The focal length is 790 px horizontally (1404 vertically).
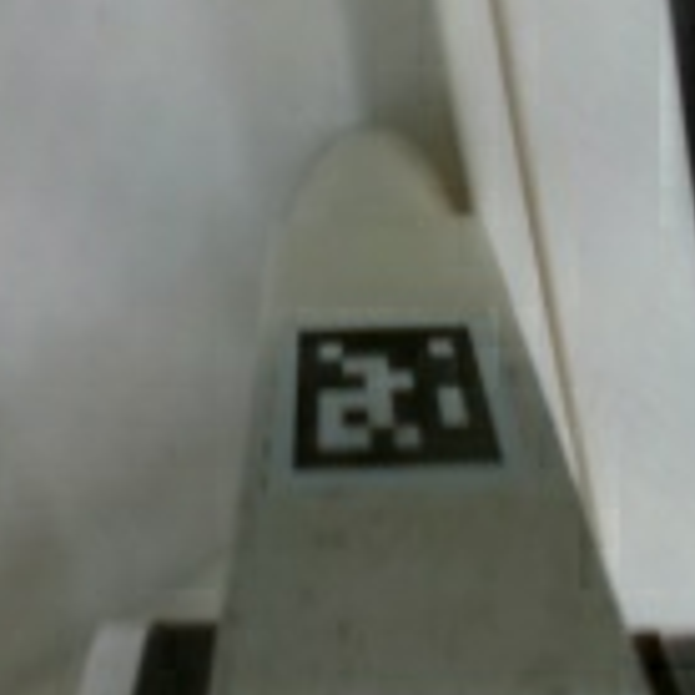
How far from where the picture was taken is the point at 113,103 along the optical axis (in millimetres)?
136

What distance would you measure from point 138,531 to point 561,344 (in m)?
0.08

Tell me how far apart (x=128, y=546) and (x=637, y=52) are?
0.10m

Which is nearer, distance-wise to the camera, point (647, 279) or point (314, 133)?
point (647, 279)

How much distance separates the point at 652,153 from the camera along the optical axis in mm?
112

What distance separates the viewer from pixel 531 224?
0.375 feet

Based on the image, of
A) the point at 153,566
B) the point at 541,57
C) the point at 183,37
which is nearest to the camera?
the point at 541,57

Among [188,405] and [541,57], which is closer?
[541,57]

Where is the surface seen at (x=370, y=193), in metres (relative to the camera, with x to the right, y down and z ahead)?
(0.004, -0.013, 0.123)

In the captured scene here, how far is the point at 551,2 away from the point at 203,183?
63 millimetres

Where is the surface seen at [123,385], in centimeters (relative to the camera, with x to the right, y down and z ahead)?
(-4.1, 0.4, 14.8)

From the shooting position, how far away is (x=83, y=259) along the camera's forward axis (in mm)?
142

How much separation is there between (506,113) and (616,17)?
16 mm

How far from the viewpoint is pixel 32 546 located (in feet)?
0.51

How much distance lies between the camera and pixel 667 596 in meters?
0.13

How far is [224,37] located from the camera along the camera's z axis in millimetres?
133

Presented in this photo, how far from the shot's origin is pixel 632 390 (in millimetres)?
120

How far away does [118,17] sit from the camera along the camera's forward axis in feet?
0.43

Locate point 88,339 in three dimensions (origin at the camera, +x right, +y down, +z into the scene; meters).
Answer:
(-0.047, -0.001, 0.145)

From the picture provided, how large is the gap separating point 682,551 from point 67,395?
0.352ft

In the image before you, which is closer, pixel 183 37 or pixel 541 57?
pixel 541 57

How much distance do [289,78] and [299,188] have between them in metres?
0.01

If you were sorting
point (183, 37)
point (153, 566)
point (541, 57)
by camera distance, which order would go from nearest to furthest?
point (541, 57)
point (183, 37)
point (153, 566)
